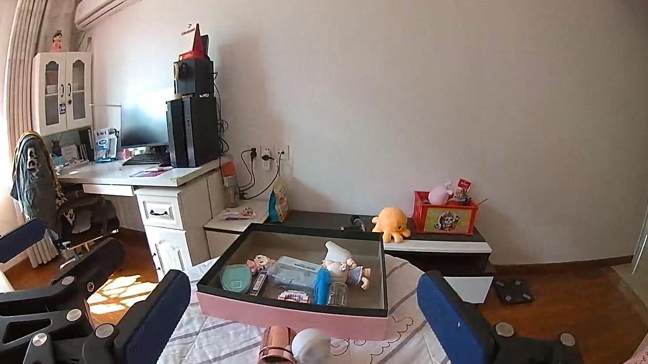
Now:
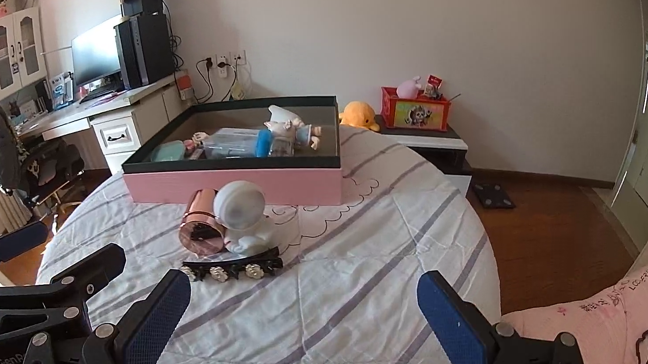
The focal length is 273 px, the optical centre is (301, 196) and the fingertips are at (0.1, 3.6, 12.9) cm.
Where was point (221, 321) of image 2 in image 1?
out of view
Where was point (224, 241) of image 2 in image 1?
out of view
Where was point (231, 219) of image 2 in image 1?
[305, 358]
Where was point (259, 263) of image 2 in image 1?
out of view
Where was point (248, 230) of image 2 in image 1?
[315, 363]
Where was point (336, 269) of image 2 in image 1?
out of view
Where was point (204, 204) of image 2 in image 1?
[280, 340]
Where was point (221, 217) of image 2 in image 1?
[299, 357]
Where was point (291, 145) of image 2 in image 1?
[345, 284]
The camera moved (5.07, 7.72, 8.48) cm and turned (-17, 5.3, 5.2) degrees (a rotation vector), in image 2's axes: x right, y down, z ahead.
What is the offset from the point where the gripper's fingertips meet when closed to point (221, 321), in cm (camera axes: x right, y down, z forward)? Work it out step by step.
In image 1: out of view, so can't triangulate
Estimated depth ≈ 18.9 cm
Right of the camera ≈ -6.3 cm
Down from the camera ≈ 9.7 cm
From the fingertips = (right, down, depth) - fingertips = (-6.3, 9.7, 18.9) - (0.1, 3.6, 12.9) = (-6.4, 6.1, 6.0) cm
If I closed now, would that point be between the fingertips? no
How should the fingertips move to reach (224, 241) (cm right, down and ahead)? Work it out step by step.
In image 1: out of view, so can't triangulate
Estimated depth ≈ 24.3 cm
Right of the camera ≈ -7.1 cm
Down from the camera ≈ 4.2 cm
From the fingertips = (right, down, depth) - fingertips = (-7.1, 4.2, 24.3) - (0.1, 3.6, 12.9) = (-7.2, 0.6, 11.4) cm
If I closed now, would that point be between the fingertips? no
